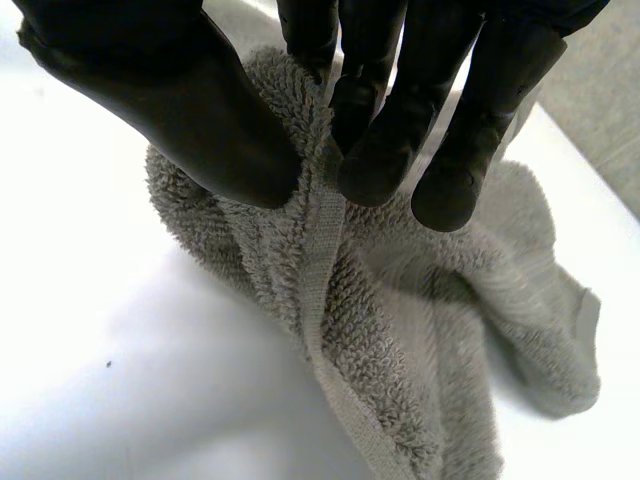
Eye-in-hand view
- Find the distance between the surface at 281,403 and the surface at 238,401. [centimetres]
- 1.9 centimeters
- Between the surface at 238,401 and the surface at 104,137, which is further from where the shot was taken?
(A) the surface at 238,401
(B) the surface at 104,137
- (B)
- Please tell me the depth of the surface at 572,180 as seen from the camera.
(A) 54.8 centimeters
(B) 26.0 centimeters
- (A)
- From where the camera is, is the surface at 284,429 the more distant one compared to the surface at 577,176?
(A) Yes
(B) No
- (B)
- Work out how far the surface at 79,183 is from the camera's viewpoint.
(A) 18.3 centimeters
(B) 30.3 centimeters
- (A)
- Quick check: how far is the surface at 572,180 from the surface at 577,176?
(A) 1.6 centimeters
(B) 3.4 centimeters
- (B)
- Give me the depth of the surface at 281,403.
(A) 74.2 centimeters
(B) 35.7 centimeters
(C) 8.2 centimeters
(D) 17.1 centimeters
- (D)
